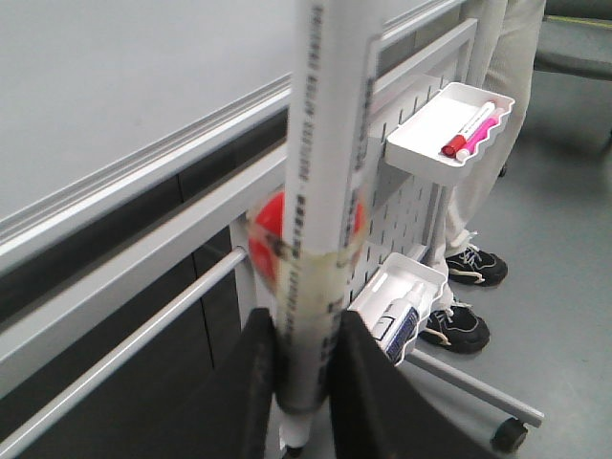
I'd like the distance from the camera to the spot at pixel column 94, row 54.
It's about 18.8 centimetres away.

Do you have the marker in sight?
Yes

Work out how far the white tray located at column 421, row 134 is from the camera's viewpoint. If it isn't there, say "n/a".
53.3 centimetres.

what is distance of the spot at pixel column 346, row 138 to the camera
The spot at pixel column 346, row 138 sits about 8.5 centimetres away.

